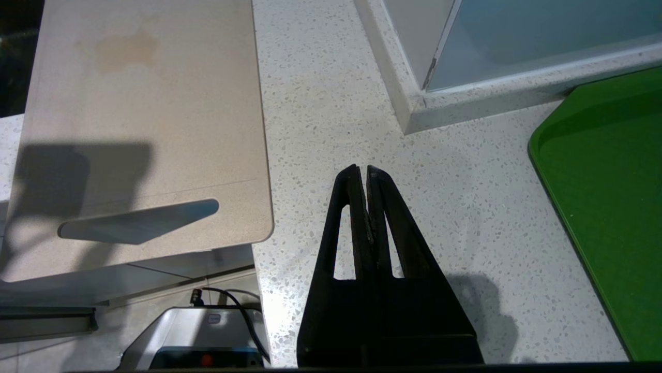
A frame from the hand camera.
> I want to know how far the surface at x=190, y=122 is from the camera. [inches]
15 in
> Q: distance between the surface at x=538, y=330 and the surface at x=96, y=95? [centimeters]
53 cm
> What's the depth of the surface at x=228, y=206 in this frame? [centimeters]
35 cm
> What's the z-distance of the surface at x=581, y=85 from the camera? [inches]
14 in
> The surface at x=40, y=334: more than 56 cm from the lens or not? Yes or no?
yes
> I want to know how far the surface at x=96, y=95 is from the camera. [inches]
15 in
